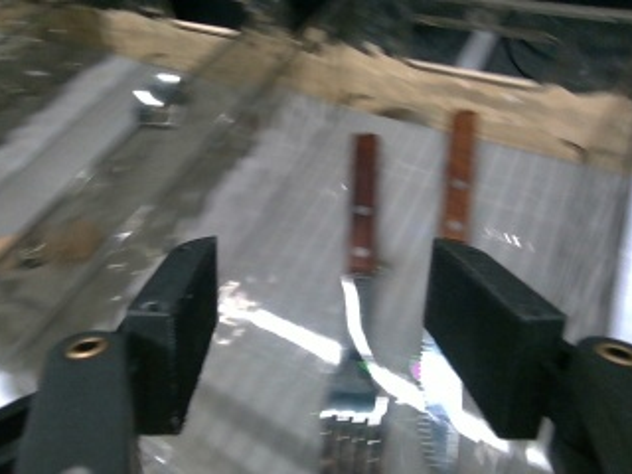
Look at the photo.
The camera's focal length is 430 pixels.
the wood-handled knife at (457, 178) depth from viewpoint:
24.1 cm
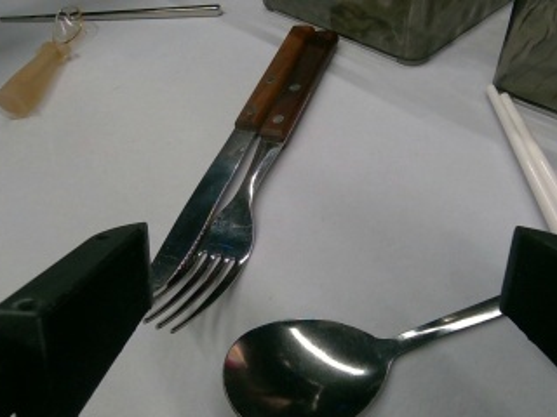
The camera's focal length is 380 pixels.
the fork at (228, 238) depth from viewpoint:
15.6 cm
